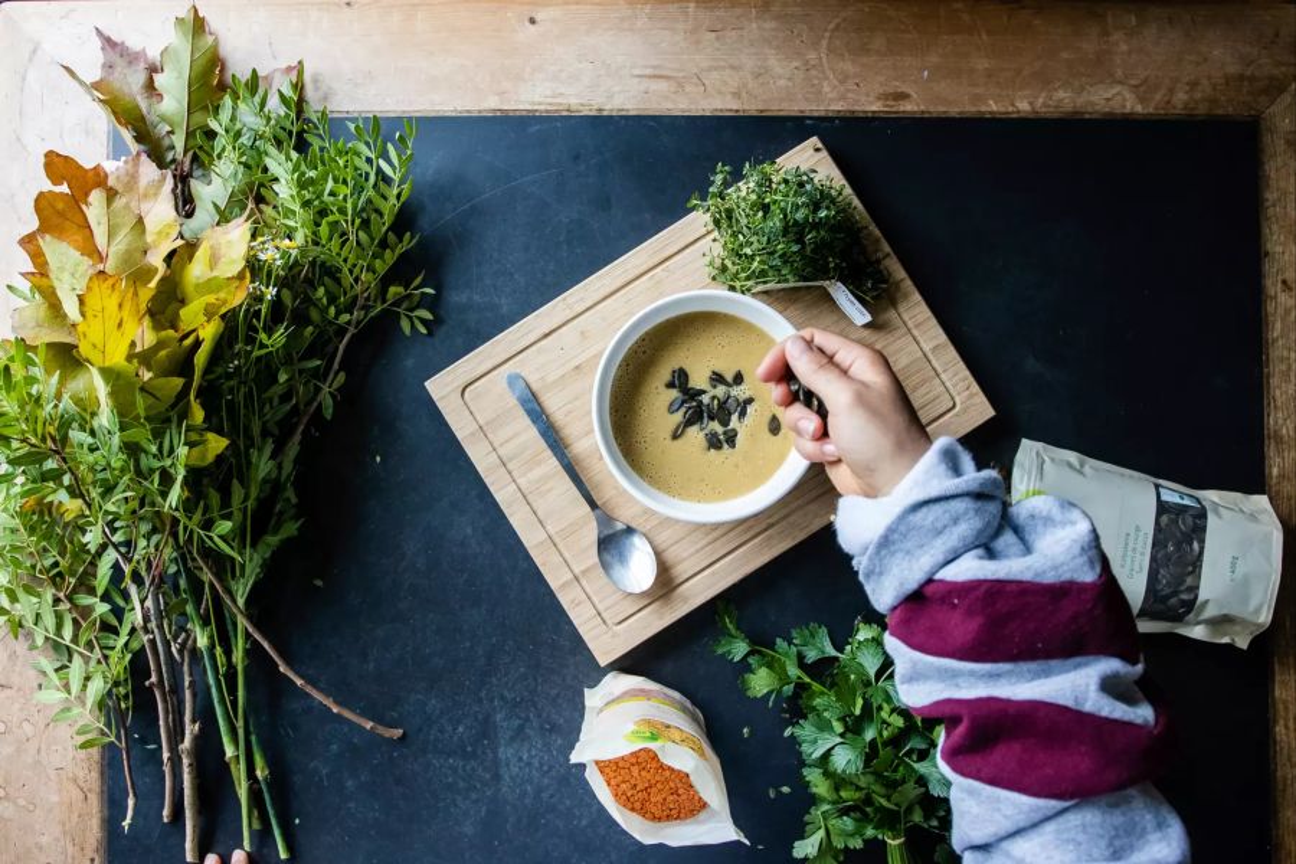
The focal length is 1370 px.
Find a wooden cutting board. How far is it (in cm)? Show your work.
Pixel: (566, 406)
Edges: (497, 497), (933, 320)
Size in pixels = √((933 − 497)² + (497 − 320)²) = 471 px
True size ≈ 30.7 cm
Distance from the camera = focal length × true size ÷ size in pixels = 1370 × 30.7 ÷ 471 = 89.3 cm
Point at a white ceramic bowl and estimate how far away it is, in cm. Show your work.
Pixel: (605, 422)
Edges: (674, 295), (703, 520)
Size in pixels = √((703 − 674)² + (520 − 295)²) = 227 px
True size ≈ 14.2 cm
Distance from the camera = focal length × true size ÷ size in pixels = 1370 × 14.2 ÷ 227 = 85.7 cm
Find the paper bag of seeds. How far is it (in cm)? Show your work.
Pixel: (1171, 542)
Edges: (1018, 450), (1272, 605)
Size in pixels = √((1272 − 1018)² + (605 − 450)²) = 298 px
True size ≈ 19.1 cm
Distance from the camera = focal length × true size ÷ size in pixels = 1370 × 19.1 ÷ 298 = 87.8 cm
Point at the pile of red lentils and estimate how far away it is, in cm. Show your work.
Pixel: (651, 786)
Edges: (596, 761), (702, 811)
Size in pixels = √((702 − 596)² + (811 − 761)²) = 117 px
True size ≈ 7.3 cm
Distance from the camera = focal length × true size ÷ size in pixels = 1370 × 7.3 ÷ 117 = 85.5 cm
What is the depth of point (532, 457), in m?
0.894
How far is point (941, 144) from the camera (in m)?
0.916
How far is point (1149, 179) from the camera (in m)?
0.920
